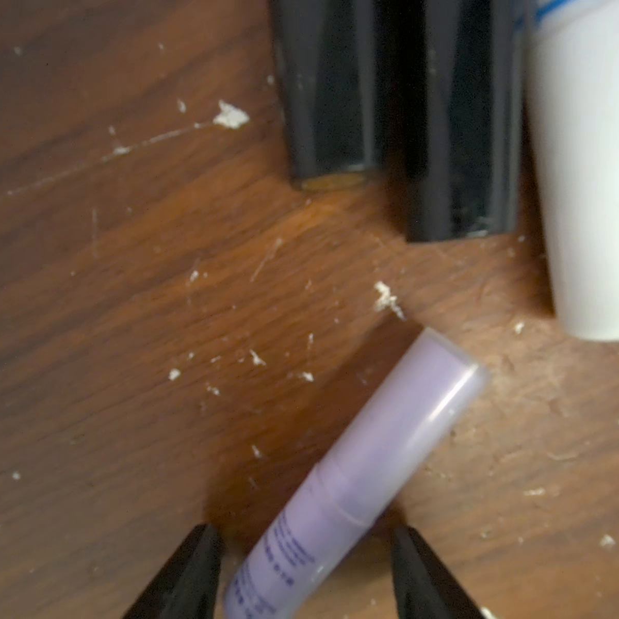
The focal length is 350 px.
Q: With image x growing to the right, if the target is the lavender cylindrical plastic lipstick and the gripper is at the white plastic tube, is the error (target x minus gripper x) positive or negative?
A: negative
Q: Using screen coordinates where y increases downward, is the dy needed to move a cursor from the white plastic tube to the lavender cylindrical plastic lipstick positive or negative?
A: positive
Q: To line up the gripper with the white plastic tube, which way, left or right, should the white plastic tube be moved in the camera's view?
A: left
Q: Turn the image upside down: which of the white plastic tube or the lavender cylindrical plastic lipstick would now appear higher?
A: the lavender cylindrical plastic lipstick
